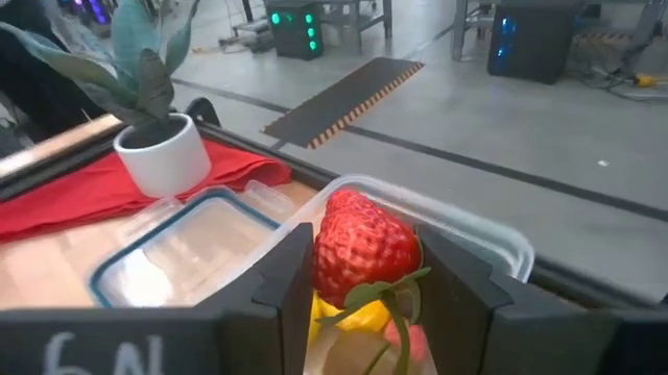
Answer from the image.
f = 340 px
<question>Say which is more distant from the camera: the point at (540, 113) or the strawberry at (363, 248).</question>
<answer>The point at (540, 113) is farther.</answer>
